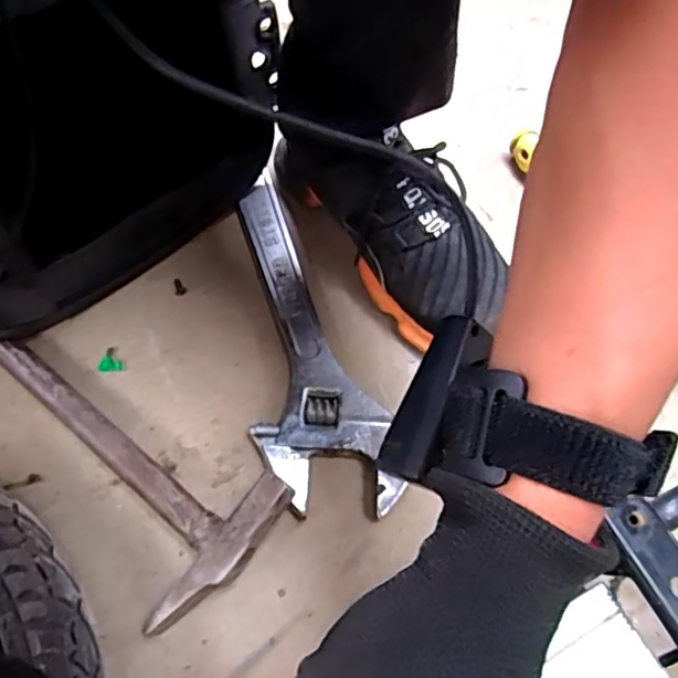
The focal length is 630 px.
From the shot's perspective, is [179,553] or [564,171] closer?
[564,171]

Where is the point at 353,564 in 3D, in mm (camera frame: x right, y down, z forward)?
(10, 150, 416)

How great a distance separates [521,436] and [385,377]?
0.982ft

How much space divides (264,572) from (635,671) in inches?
8.94

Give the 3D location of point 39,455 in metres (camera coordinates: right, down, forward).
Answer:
(-0.217, 0.084, 0.453)

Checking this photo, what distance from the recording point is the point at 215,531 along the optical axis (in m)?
0.397

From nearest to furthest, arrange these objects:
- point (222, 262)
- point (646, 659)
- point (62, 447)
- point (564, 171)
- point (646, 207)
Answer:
point (646, 207) → point (564, 171) → point (646, 659) → point (62, 447) → point (222, 262)

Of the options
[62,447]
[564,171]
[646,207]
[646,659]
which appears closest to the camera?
[646,207]

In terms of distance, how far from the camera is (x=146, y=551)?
0.425 m

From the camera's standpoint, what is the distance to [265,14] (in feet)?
1.472

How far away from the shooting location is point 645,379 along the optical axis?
176 millimetres

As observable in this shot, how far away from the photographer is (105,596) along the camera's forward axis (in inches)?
16.31

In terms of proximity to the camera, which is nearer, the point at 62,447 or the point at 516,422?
the point at 516,422

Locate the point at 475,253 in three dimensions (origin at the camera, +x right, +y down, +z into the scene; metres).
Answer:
(0.102, -0.064, 0.467)

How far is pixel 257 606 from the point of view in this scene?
407 mm

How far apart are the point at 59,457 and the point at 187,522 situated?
12.1 centimetres

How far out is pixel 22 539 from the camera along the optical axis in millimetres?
376

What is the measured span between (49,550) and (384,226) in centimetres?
30.8

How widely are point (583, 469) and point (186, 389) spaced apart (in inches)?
14.10

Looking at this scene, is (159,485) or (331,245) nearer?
(159,485)

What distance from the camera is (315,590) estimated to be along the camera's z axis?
41.1cm

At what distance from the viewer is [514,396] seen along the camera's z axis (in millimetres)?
189

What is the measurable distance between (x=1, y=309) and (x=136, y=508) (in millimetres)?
173
